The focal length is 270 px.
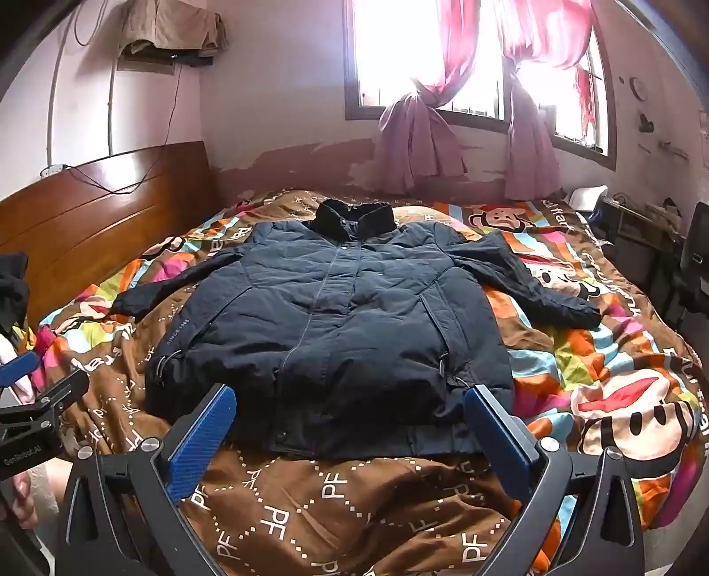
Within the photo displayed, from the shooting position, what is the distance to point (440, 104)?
1083mm

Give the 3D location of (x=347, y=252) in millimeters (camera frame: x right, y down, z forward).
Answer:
(-8, -134, 656)

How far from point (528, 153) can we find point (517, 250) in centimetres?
73.3

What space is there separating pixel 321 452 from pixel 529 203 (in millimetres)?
1504

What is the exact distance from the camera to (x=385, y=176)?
1.264 m

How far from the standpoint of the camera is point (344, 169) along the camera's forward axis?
1.345 meters

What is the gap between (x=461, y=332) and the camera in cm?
35.7

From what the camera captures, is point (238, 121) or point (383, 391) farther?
point (238, 121)

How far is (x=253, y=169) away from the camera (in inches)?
54.40

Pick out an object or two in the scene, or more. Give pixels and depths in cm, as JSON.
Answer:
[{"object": "bedcover", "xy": [310, 501], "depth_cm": 21.7}, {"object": "jacket", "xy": [337, 319], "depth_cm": 42.8}]

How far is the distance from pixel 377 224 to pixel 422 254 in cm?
20.6

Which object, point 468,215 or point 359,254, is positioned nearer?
point 359,254

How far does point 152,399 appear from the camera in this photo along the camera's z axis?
0.285m

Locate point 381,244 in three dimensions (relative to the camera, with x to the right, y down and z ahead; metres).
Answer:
(0.076, -0.155, 0.660)

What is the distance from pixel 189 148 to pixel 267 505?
162.8 centimetres

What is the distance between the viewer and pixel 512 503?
178 millimetres

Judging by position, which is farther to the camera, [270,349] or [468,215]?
[468,215]

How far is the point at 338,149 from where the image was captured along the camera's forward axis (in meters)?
1.289
